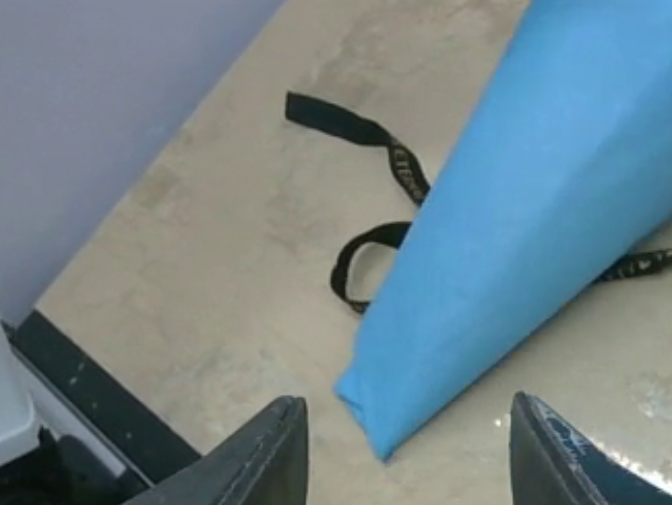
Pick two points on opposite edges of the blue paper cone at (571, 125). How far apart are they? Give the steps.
Physical span ≈ 12.9 cm
Opposite edges: (510, 44), (651, 230)
Span in pixels = sqrt((651 - 510)^2 + (230 - 44)^2) = 233 px
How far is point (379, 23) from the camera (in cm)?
71.1
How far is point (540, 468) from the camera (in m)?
0.119
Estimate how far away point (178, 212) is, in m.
0.702
